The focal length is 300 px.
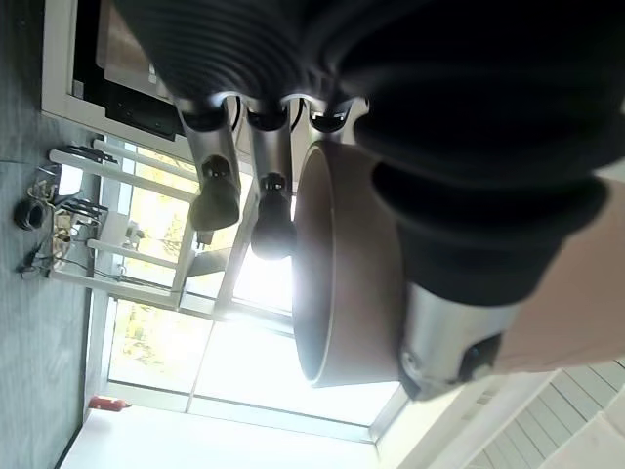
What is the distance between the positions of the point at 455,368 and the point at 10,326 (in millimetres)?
2141

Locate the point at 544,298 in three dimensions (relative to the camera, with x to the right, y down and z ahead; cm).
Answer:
(7.3, 1.5, 9.7)

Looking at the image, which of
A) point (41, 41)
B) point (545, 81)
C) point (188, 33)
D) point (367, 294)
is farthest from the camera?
point (41, 41)

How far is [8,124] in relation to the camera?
1118 mm

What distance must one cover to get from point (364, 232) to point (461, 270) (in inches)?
1.33

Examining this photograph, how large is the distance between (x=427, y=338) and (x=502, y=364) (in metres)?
0.043

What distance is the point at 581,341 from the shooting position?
0.106 metres

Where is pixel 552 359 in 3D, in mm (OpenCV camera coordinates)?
(84, 38, 108)

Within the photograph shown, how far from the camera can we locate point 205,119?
0.107 metres

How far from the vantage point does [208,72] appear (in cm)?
8.0

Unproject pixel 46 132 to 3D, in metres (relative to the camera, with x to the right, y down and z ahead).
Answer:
(-1.208, -0.535, 1.338)

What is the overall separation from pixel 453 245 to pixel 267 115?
0.081m

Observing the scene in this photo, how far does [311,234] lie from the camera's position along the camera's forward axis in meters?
0.158

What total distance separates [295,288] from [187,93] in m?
0.102

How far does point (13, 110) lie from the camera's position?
1.119 meters

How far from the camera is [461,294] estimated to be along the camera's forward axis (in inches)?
2.65

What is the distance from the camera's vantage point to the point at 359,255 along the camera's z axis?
0.301 ft

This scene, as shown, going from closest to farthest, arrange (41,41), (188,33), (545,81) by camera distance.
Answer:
(545,81) → (188,33) → (41,41)

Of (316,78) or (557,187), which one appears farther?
(316,78)

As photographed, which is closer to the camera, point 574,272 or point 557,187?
point 557,187

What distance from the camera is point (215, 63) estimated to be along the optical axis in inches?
2.97

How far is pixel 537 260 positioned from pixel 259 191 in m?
0.106
